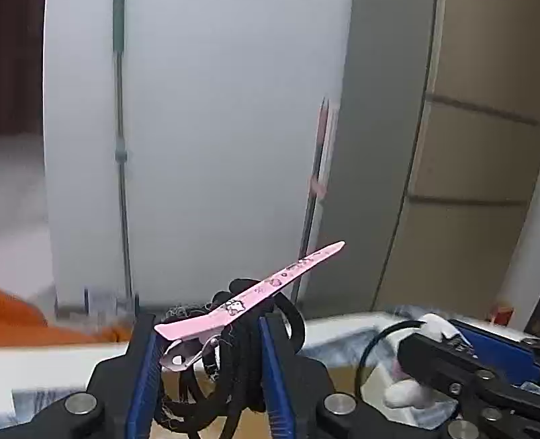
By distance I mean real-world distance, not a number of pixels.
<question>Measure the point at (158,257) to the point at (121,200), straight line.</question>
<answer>approximately 0.25 meters</answer>
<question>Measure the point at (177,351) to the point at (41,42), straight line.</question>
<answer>approximately 3.86 meters</answer>
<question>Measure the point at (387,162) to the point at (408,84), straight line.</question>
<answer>approximately 0.22 meters</answer>
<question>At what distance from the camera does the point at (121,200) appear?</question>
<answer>approximately 1.27 meters</answer>
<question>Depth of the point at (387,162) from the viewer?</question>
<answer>approximately 1.09 meters</answer>
